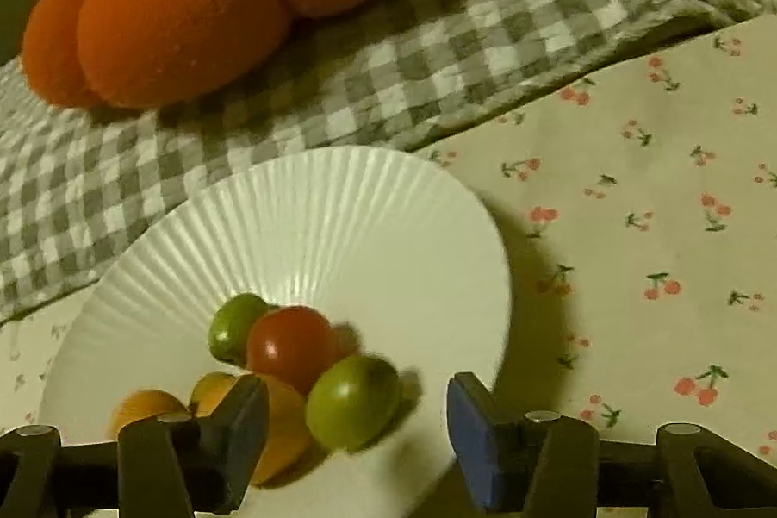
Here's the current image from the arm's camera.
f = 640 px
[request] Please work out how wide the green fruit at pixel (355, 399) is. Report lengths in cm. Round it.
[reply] Around 4 cm across.
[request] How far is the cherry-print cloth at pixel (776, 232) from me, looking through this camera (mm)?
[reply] It's about 207 mm away.
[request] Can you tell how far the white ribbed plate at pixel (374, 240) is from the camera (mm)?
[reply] 273 mm from the camera.
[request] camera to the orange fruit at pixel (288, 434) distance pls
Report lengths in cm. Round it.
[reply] The camera is 21 cm from the orange fruit at pixel (288, 434).
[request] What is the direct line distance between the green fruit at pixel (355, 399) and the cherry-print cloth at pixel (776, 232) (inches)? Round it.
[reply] I get 7 in.
